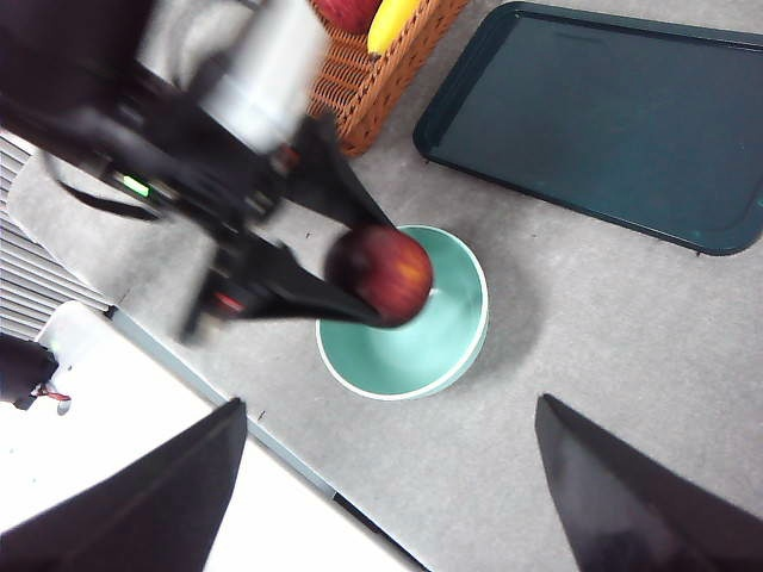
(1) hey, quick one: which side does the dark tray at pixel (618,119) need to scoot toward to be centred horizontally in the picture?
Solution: left
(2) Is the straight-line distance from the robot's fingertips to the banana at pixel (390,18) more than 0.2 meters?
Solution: yes
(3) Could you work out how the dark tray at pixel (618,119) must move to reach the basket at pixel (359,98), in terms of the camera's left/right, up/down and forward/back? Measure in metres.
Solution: left: 0.190 meters / up: 0.029 meters / forward: 0.037 meters
